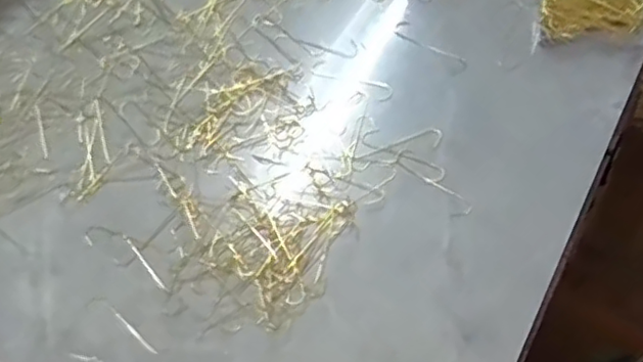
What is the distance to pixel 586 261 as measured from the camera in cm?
78.7

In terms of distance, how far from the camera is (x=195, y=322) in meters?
0.394

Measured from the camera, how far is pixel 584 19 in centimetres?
44.9

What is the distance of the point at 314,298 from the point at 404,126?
0.448 ft

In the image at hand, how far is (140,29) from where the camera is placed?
0.528m

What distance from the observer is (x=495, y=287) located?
382 mm

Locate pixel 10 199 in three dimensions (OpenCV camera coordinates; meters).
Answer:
(-0.211, 0.014, 0.463)

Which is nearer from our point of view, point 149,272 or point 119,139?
point 149,272

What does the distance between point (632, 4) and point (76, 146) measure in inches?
15.84

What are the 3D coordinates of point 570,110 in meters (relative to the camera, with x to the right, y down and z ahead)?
(0.172, -0.048, 0.437)

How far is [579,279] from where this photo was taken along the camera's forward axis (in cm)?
83.1

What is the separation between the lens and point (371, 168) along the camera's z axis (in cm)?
43.3

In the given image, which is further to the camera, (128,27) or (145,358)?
(128,27)

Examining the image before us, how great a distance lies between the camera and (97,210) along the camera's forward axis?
0.448 metres

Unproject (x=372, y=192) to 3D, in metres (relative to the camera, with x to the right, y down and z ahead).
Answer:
(0.034, 0.008, 0.422)

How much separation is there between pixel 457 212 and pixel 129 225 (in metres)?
0.217

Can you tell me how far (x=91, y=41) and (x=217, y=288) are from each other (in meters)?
0.240

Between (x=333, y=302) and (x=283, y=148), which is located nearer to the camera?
(x=333, y=302)

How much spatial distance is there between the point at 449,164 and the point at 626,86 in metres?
0.138

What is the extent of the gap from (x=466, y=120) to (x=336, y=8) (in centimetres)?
14.1

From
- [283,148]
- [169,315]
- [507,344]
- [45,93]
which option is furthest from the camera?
[45,93]

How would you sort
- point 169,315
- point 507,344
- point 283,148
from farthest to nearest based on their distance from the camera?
point 283,148
point 169,315
point 507,344

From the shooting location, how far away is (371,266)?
397mm
